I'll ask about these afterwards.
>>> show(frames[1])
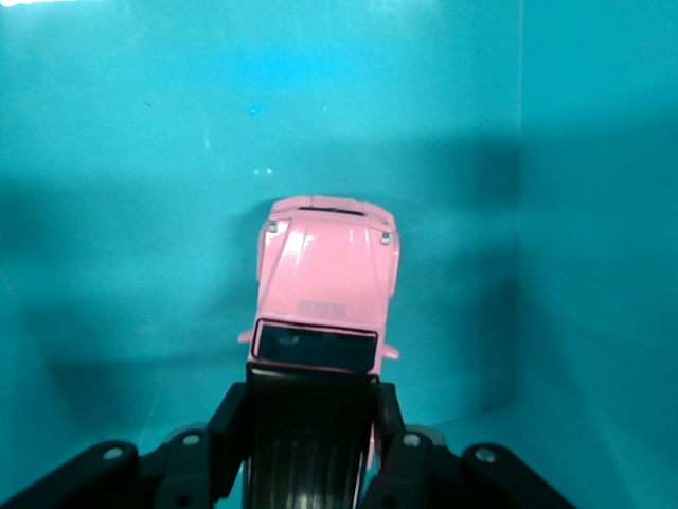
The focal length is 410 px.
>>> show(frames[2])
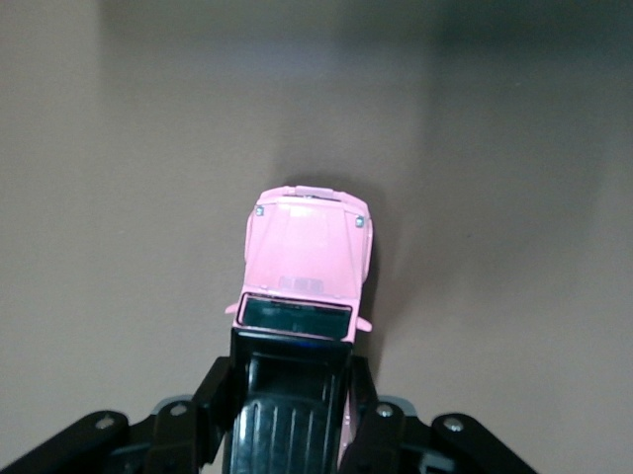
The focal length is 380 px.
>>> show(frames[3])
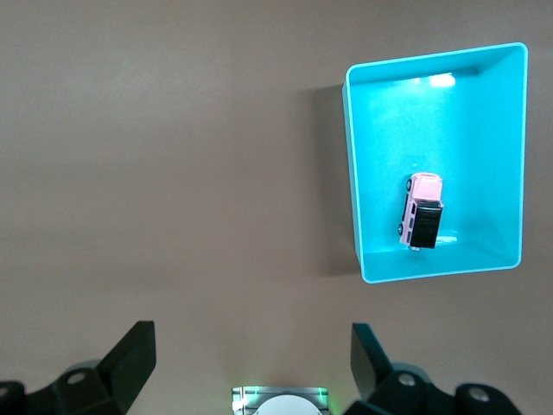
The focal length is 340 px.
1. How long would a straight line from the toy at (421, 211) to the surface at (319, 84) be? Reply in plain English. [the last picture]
0.265 m or so.
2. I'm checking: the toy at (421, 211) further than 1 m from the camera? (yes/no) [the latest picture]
no
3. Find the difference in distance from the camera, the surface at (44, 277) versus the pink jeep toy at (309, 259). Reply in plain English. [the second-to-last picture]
My estimate is 0.061 m.
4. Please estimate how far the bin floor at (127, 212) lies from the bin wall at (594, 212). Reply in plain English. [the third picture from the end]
Roughly 0.187 m.
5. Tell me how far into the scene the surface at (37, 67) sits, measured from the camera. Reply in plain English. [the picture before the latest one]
Maybe 0.192 m.
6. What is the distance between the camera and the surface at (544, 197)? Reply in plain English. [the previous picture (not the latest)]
Its depth is about 0.158 m.
